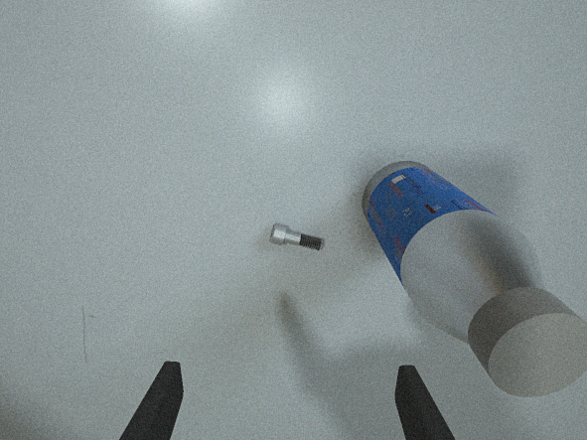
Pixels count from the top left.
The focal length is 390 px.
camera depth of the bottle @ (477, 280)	12.5cm
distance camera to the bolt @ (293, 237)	23.1cm
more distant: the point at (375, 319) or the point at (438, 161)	The point at (375, 319)
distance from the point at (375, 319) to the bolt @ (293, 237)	8.9cm
